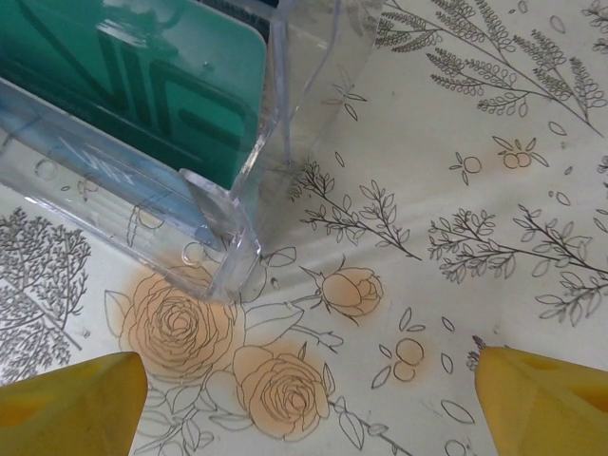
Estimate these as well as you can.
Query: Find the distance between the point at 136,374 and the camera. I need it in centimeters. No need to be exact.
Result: Looks like 9 centimeters.
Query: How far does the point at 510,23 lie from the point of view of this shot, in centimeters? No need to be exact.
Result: 13 centimeters, roughly.
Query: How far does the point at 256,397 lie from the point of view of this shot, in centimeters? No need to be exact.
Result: The point at 256,397 sits about 12 centimeters away.
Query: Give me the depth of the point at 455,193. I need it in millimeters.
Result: Depth: 122 millimeters.
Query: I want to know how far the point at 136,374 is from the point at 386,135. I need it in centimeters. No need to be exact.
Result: Straight line: 10 centimeters.
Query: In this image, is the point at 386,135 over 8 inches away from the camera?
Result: No.
